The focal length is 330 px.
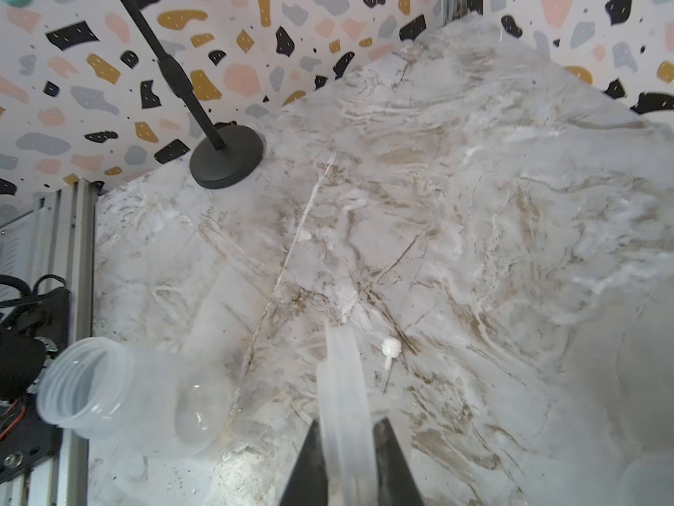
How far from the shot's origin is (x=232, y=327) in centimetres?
37.2

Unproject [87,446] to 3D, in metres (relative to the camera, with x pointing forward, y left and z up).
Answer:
(0.348, 0.253, -0.183)

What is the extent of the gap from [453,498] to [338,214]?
28.9 centimetres

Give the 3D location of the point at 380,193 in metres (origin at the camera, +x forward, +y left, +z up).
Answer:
(0.415, -0.056, 0.071)

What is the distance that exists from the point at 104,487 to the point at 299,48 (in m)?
0.616

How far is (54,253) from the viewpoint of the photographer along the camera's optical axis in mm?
499

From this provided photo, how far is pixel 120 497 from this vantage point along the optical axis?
312mm

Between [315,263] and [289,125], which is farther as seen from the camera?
[289,125]

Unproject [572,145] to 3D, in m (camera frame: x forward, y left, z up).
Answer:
(0.381, -0.285, 0.121)

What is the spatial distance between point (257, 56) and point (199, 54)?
9.2 centimetres

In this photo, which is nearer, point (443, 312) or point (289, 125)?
point (443, 312)

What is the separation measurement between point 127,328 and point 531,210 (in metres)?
0.485

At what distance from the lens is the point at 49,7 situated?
1.401 ft

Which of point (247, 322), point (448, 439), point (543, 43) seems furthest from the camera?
point (543, 43)

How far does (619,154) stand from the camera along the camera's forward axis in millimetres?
360

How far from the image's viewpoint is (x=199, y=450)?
0.316 m

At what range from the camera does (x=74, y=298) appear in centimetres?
44.5

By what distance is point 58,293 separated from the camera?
0.444 metres

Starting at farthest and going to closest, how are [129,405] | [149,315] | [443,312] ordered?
[149,315]
[443,312]
[129,405]

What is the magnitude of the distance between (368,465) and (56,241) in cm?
61.3

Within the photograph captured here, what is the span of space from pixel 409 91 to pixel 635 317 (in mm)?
393

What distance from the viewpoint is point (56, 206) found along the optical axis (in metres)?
0.555

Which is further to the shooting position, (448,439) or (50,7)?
(50,7)
